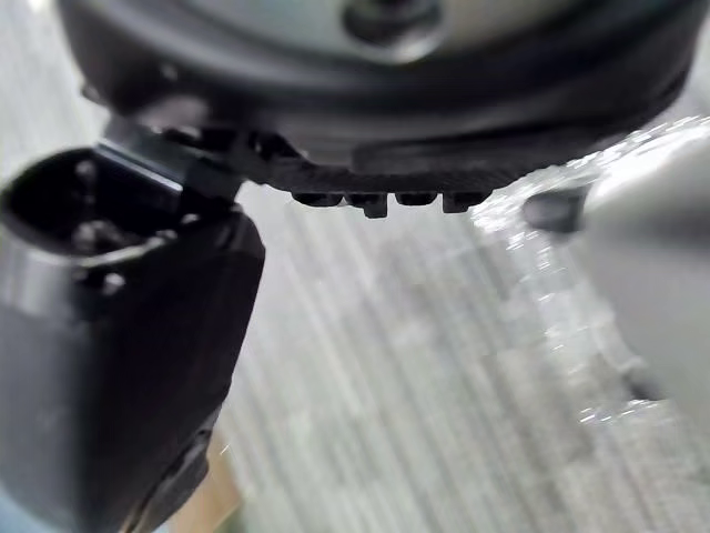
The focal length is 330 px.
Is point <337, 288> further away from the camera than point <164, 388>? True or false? True.
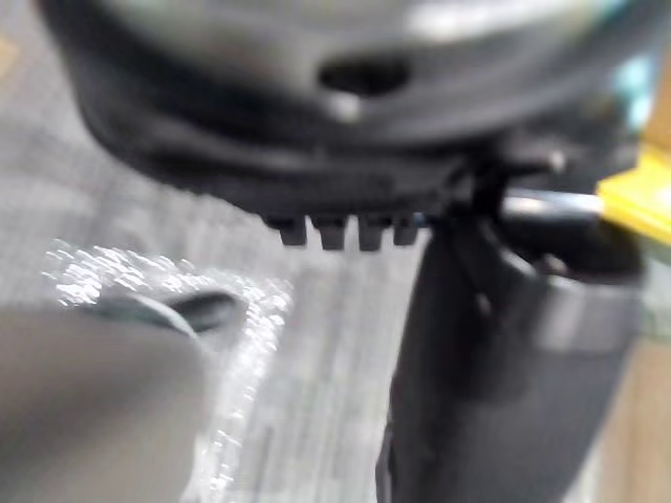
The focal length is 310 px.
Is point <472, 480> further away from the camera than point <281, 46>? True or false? True.
